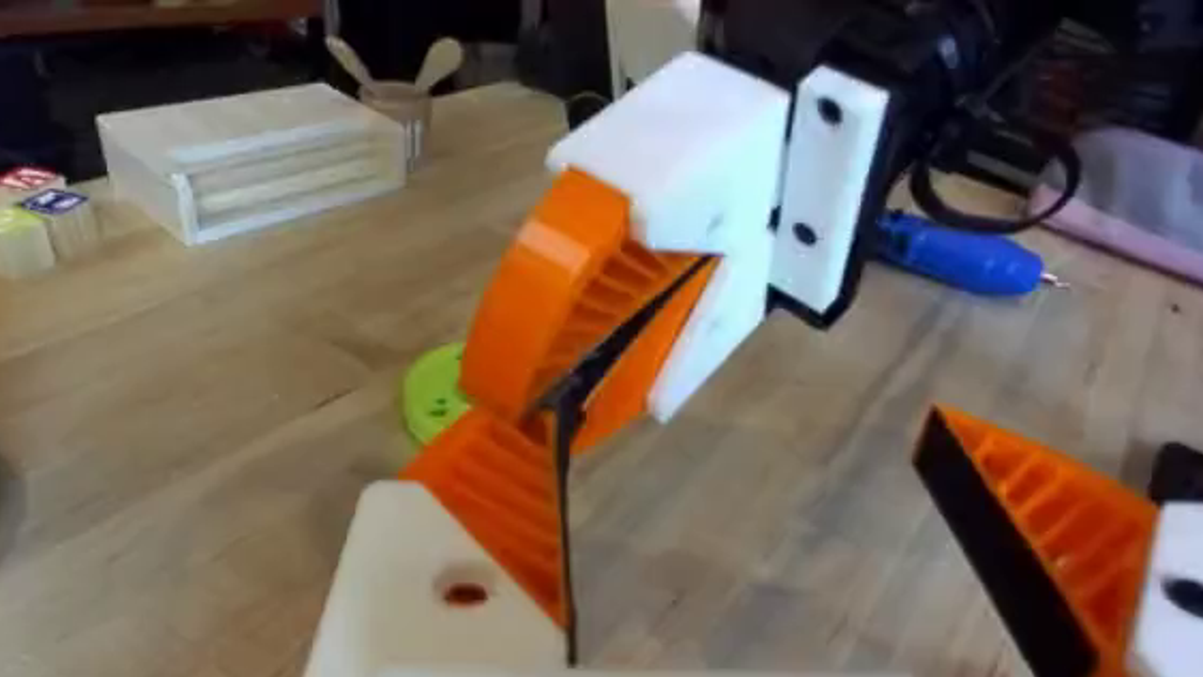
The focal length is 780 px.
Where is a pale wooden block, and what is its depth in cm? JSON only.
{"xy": [16, 238], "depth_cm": 47.2}
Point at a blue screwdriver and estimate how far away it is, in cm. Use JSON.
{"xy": [981, 264], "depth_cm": 61.5}
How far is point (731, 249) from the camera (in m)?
0.212
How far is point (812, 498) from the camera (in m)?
0.421
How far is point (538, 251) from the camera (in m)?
0.168
